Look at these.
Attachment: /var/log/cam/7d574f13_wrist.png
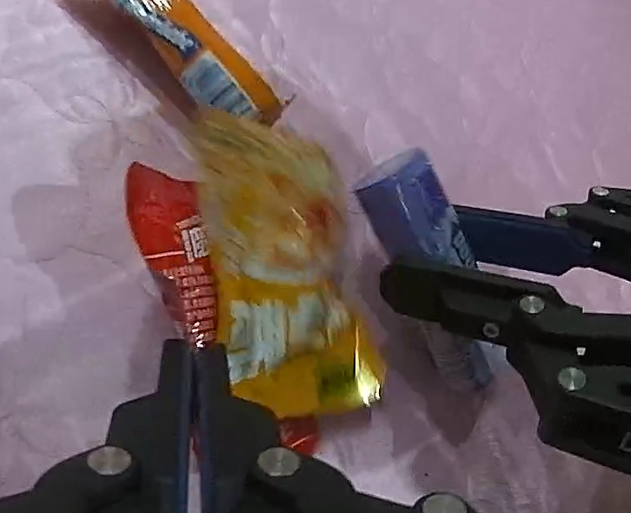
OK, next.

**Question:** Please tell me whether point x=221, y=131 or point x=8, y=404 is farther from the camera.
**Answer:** Point x=221, y=131.

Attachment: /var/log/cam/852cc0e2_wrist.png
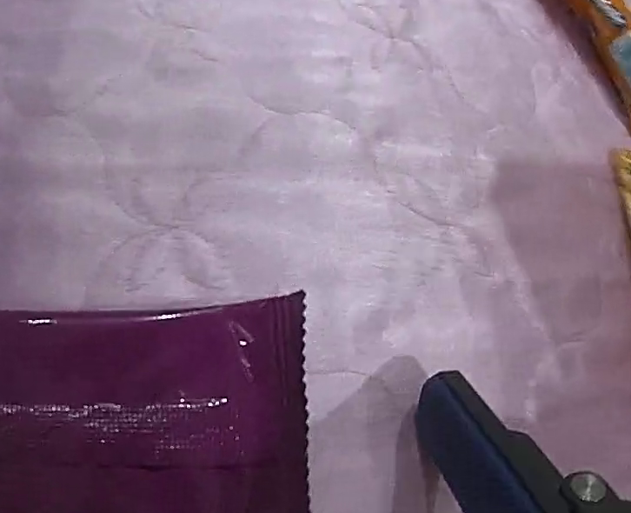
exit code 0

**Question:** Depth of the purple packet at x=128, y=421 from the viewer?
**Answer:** 3.9 in.

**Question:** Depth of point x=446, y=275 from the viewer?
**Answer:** 5.6 in.

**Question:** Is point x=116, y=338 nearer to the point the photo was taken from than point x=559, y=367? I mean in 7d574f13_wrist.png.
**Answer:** No.

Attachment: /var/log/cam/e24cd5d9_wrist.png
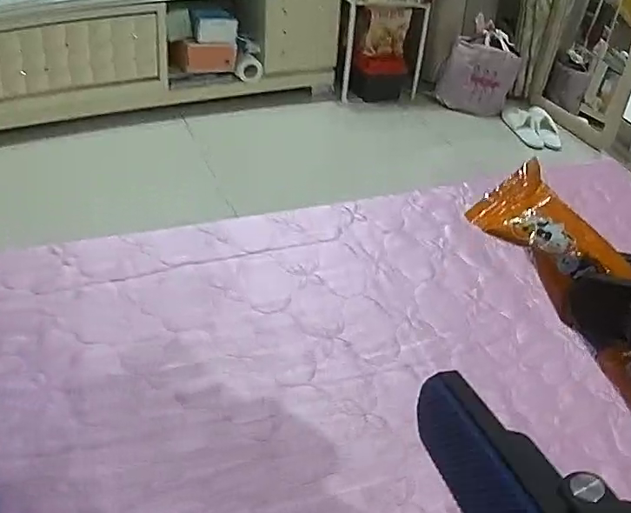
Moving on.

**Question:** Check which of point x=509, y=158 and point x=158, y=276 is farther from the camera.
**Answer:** Point x=509, y=158.

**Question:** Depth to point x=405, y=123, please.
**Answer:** 67.0 in.

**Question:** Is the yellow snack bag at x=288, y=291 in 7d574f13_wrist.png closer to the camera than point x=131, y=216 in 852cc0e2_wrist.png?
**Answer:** No.

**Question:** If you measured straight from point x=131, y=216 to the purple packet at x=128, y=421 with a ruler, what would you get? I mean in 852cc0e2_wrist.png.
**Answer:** 2.2 in.

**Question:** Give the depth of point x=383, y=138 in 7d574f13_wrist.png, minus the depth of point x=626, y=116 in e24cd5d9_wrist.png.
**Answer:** -60.7 in.

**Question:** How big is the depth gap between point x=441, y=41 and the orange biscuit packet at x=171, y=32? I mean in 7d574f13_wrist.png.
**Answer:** 3.5 in.

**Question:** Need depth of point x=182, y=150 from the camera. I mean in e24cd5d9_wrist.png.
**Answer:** 55.9 in.

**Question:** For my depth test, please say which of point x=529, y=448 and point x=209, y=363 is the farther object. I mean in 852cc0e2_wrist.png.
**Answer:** Point x=209, y=363.

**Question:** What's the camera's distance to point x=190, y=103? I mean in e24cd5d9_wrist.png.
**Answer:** 64.8 in.

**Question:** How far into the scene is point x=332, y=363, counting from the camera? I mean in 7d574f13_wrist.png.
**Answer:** 6.3 in.

